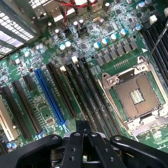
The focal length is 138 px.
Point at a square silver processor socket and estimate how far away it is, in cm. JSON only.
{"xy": [135, 96], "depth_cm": 20.1}
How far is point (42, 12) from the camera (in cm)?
18.5
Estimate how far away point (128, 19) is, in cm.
19.7
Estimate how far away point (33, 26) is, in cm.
18.7
